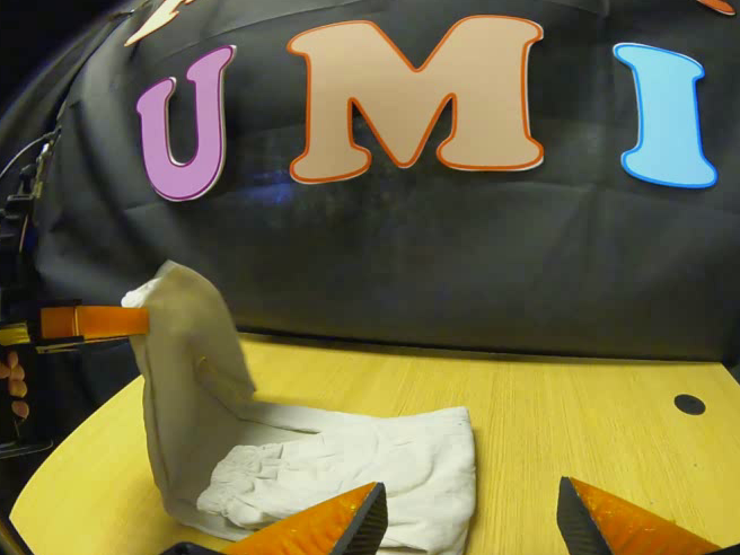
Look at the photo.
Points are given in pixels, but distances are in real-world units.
Distance, point x=551, y=355 to point x=574, y=131? Reply in plain English. Roughly 42.4 centimetres in a straight line.
Depth of point x=551, y=355 from the viewer? Reply in plain English. 55.4 centimetres or so.
Does point x=337, y=285 appear closer to the camera than point x=531, y=494 in this picture? Write 1 for yes and 0 for no. 0
quick check: point x=574, y=131 or point x=566, y=370 closer to cam? Reply in plain English. Point x=574, y=131 is closer to the camera.
Range to point x=472, y=257? Reply in plain English. Depth: 52.1 centimetres.
For this image, determine the depth of point x=452, y=197. Reply in plain English. The depth is 49.8 centimetres.
